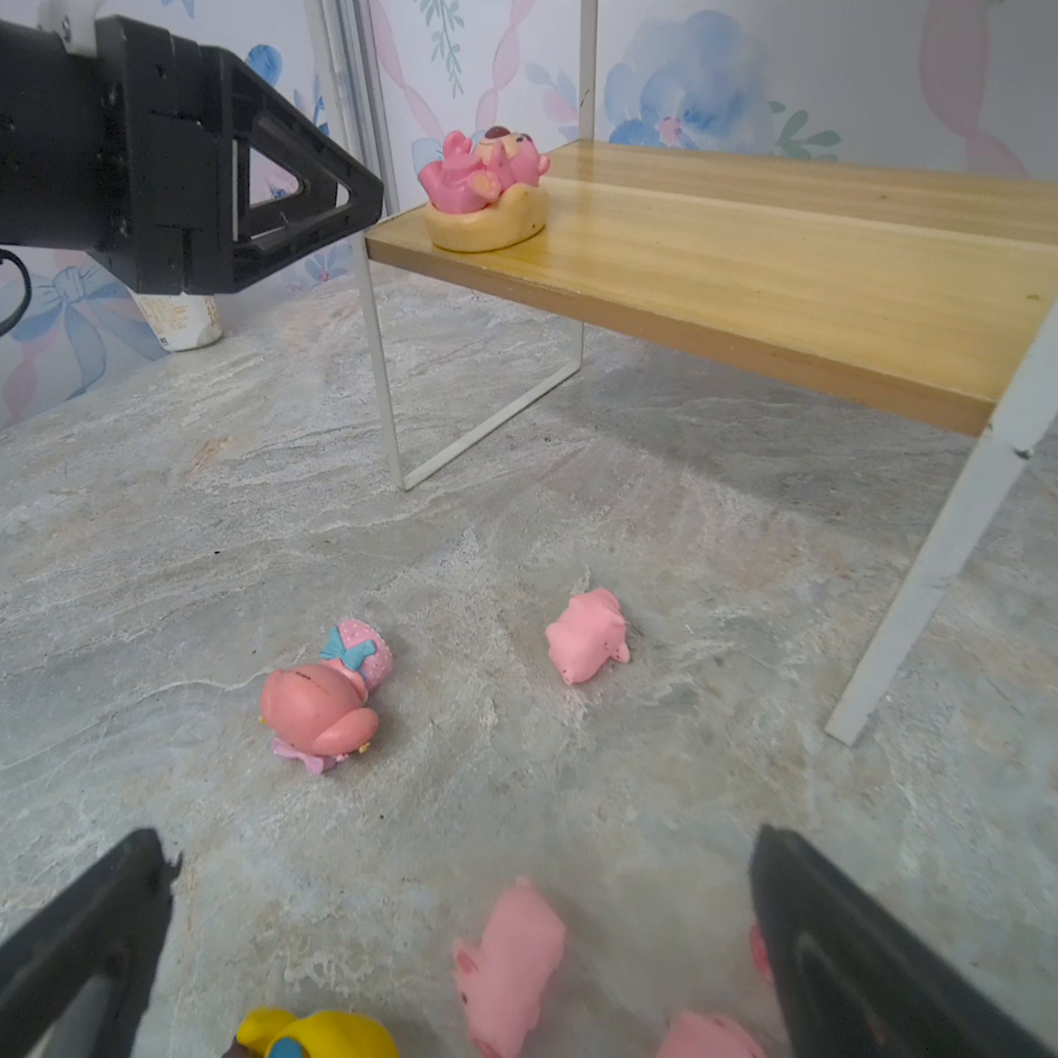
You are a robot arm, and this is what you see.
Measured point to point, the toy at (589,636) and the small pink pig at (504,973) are 134 mm apart.
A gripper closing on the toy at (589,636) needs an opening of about 39 mm.
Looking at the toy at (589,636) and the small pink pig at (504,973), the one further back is the toy.
